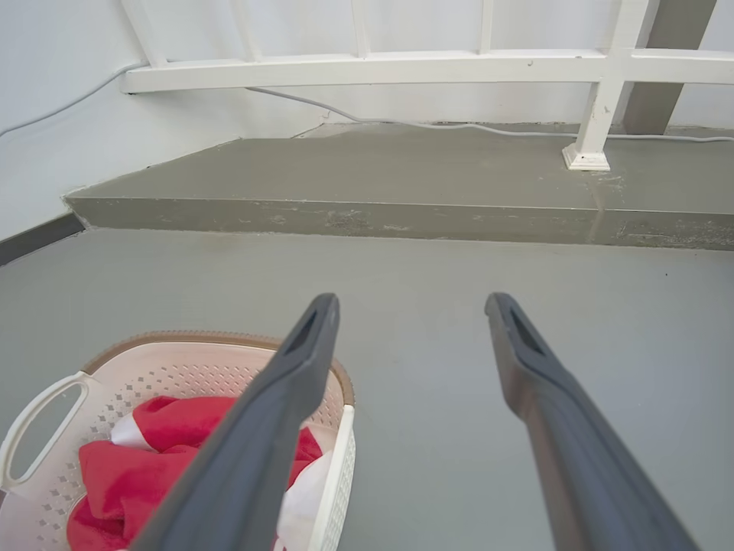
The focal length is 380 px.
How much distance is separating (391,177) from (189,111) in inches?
18.81

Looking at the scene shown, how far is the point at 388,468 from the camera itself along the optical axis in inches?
16.32

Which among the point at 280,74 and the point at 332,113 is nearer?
the point at 280,74

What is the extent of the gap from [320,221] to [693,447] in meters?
0.628

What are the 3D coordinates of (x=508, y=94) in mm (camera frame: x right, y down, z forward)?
(319, -411, 822)

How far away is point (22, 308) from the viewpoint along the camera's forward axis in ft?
2.285

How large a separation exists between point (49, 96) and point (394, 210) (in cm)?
65.6

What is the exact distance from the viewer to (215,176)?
79.6 centimetres

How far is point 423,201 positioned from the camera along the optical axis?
2.112 feet

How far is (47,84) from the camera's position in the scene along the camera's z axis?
2.241 feet

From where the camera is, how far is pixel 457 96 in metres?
0.847

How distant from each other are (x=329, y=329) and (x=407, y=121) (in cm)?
90.1

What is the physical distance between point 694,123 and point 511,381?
3.302ft

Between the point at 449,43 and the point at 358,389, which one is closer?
the point at 358,389

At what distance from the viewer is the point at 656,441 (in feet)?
1.269

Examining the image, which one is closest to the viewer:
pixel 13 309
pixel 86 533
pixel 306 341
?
pixel 306 341

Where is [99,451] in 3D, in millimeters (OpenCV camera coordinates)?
(-247, 163, 360)

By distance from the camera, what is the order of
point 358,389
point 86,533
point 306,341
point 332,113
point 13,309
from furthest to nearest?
point 332,113
point 13,309
point 358,389
point 86,533
point 306,341

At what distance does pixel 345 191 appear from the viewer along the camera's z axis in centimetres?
69.7

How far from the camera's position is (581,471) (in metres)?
0.058

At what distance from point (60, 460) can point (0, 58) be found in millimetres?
676

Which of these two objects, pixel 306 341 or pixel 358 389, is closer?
pixel 306 341

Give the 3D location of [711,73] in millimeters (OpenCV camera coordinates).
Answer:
(522, -309, 508)
